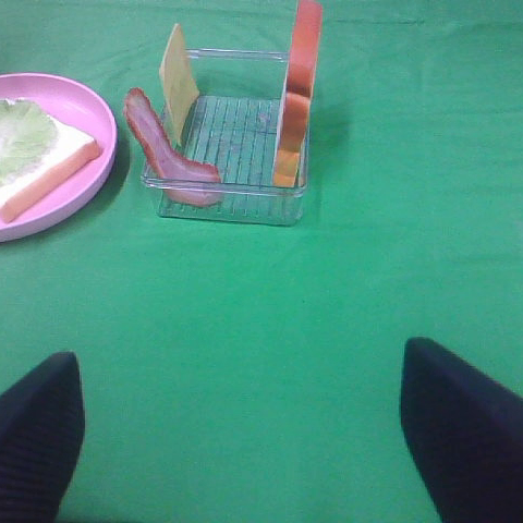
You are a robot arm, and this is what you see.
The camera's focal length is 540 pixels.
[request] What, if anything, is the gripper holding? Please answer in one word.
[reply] Nothing
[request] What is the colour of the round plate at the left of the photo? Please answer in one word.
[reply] Pink
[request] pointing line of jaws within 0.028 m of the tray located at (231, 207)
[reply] No.
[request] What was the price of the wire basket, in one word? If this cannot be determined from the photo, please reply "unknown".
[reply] Unknown
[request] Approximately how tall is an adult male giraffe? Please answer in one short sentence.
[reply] An adult male giraffe is typically about five to five and a half metres tall.
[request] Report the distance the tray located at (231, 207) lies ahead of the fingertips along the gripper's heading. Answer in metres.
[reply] ~0.34 m.
